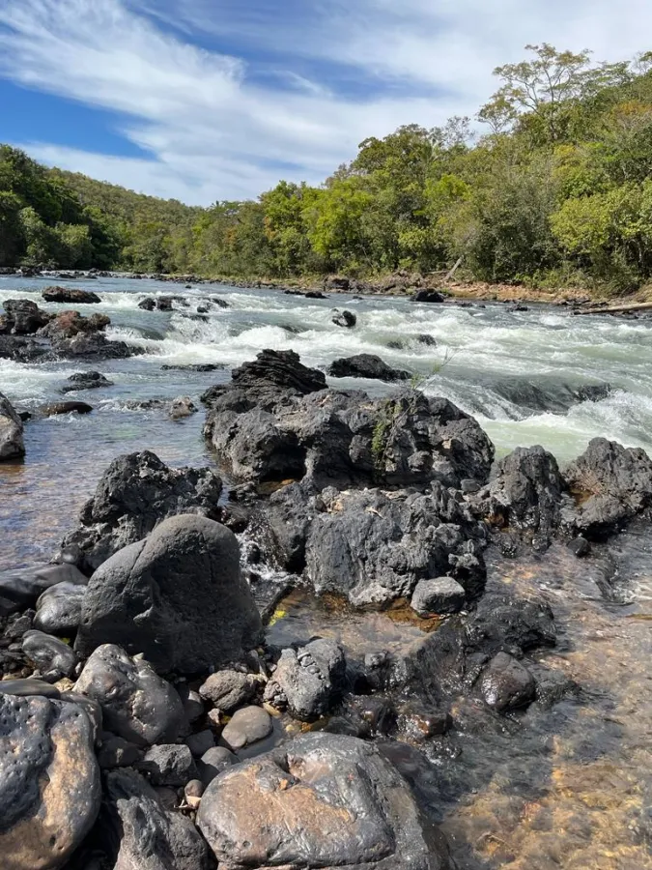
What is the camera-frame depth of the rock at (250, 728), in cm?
375.6
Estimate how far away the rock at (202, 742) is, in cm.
355.3
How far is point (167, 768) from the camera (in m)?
3.189
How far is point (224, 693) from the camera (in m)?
4.000
